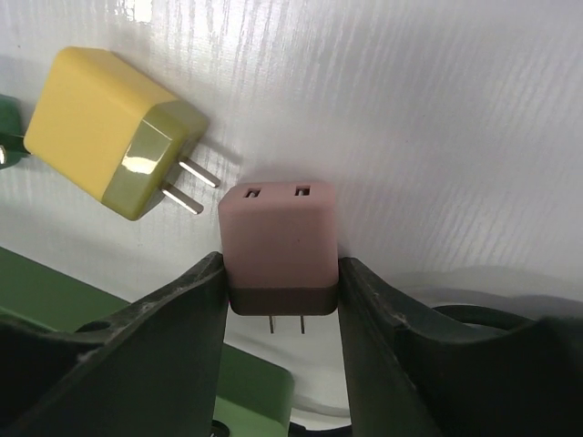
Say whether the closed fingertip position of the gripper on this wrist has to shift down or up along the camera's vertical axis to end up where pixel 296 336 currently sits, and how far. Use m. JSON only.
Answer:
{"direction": "down", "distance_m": 0.039}

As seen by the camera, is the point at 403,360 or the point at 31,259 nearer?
the point at 403,360

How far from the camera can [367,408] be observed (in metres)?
0.088

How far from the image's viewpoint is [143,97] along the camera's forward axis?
4.30 inches

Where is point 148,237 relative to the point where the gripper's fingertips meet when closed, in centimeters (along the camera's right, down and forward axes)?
(-5.9, -0.9, 0.6)

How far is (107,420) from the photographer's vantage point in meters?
0.056

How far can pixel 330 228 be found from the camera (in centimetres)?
12.0

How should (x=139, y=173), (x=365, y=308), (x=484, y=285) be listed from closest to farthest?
1. (x=365, y=308)
2. (x=139, y=173)
3. (x=484, y=285)

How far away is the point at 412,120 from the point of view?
127mm

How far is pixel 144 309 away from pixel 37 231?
111 mm

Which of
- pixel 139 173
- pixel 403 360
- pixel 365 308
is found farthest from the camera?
pixel 139 173

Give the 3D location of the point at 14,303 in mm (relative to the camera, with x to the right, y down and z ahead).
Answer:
(-118, 38, 151)

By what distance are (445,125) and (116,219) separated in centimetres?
13.7

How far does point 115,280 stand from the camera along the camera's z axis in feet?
0.547

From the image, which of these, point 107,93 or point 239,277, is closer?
point 107,93

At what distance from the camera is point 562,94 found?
11.9 cm

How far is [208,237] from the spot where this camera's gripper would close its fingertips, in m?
0.034

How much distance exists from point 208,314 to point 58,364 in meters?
0.062

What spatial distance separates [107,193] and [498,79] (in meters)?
0.137

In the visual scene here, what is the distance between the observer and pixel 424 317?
0.079m

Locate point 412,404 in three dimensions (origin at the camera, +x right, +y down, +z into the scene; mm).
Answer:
(21, 33, 61)

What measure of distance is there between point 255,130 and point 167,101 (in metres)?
0.033

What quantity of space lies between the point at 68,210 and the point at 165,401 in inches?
4.51

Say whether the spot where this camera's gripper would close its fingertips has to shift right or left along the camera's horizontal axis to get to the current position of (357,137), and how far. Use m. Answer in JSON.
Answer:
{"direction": "right", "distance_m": 0.028}

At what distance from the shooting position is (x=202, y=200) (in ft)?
0.481

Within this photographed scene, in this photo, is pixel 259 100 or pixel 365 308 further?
pixel 259 100

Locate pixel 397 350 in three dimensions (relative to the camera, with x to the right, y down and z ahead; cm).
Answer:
(2.0, 2.4, 6.4)
